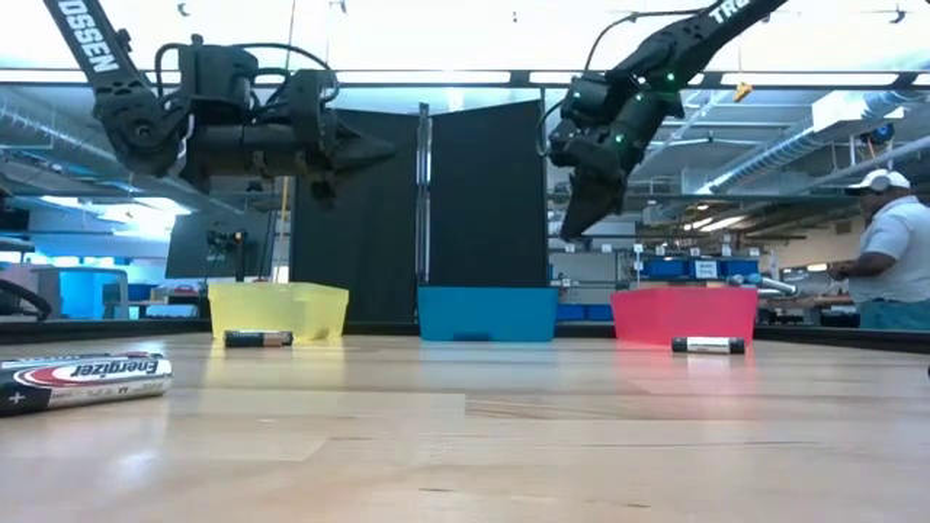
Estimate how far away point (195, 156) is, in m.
0.478
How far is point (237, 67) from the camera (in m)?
0.497
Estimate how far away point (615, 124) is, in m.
0.590
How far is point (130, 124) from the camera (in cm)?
43.2
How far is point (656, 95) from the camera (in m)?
0.578
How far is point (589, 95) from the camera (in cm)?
62.4
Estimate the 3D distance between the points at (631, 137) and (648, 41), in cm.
11.4
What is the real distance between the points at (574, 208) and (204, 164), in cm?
41.9
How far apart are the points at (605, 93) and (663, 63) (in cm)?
7.6
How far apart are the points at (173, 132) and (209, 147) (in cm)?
3.3
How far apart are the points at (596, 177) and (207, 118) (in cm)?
44.2
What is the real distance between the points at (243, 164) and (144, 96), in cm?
10.1
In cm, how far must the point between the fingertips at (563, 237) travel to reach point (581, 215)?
3.9
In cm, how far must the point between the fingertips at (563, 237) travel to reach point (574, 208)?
4.1
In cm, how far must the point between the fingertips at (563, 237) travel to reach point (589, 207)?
5.2
